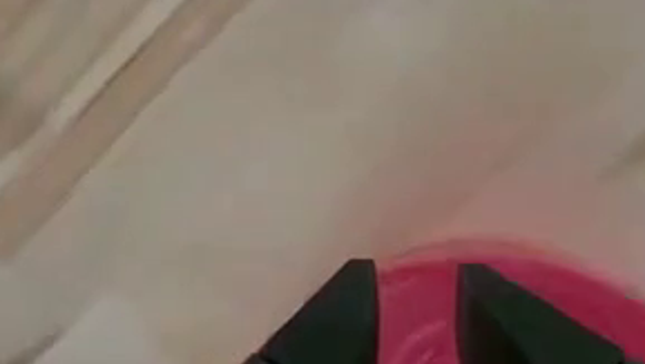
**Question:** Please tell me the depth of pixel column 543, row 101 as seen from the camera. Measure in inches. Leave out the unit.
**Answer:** 7.5

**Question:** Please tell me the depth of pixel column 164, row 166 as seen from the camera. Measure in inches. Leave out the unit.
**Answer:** 8.5

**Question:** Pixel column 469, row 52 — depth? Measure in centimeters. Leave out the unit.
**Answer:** 19.1

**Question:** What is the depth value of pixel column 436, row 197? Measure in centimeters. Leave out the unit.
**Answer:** 20.2

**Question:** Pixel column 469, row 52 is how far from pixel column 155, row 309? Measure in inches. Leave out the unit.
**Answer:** 4.8

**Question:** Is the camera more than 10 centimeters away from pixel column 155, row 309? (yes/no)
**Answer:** Yes

